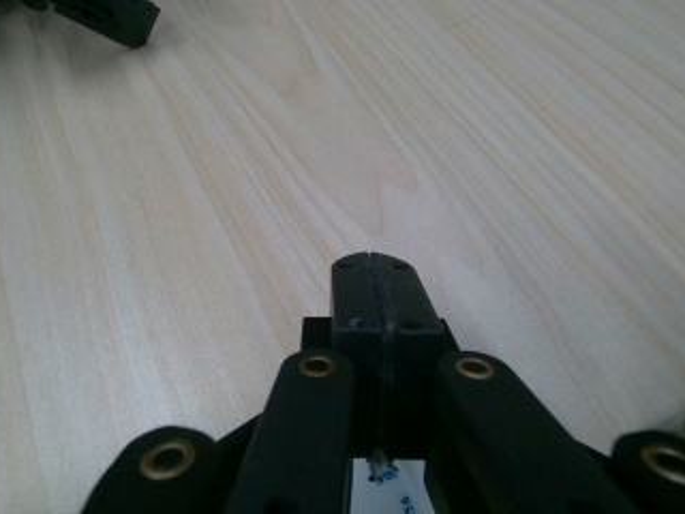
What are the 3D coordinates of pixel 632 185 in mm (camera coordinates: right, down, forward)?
(104, -26, 170)

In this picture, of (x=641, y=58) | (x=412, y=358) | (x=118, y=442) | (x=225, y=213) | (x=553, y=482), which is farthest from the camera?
(x=641, y=58)

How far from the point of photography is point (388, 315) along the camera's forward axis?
0.259 ft

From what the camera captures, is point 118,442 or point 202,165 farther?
point 202,165

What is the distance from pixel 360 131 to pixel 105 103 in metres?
0.120

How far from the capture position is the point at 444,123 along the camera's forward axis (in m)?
0.190

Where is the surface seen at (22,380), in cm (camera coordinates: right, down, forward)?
(-10.8, 4.1, 15.1)

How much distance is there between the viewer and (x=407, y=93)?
19.8 cm

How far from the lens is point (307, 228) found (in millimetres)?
171

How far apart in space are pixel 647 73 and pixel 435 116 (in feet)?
0.289

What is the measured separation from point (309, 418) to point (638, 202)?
158mm

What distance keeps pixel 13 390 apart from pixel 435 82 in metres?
0.197

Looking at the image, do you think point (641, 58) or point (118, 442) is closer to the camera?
point (118, 442)

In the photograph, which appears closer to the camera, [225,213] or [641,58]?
[225,213]

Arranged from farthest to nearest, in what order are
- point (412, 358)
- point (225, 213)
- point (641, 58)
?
point (641, 58), point (225, 213), point (412, 358)

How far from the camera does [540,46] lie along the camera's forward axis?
20.6 centimetres

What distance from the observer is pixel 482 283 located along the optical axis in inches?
6.16

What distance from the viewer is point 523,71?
19.9 centimetres

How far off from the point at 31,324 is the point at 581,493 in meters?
0.176

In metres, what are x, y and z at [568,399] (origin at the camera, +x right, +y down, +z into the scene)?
(0.066, 0.041, 0.138)

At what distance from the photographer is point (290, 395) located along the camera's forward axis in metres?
0.063

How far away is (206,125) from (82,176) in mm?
56

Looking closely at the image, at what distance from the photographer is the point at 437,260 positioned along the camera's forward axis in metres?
0.162
